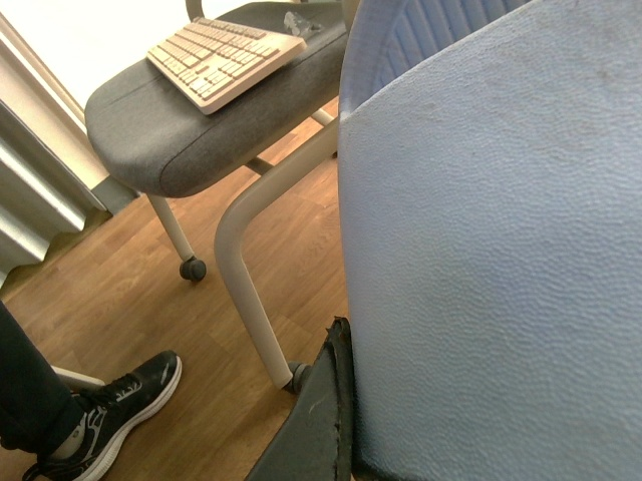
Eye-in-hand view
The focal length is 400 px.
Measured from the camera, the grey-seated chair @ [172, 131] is 44.5 cm away.
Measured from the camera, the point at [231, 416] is 69.4 cm away.
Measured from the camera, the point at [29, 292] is 124.0 cm away.
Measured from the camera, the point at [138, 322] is 93.4 cm away.
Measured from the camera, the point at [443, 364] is 6.5 cm away.
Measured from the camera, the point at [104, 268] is 117.1 cm away.
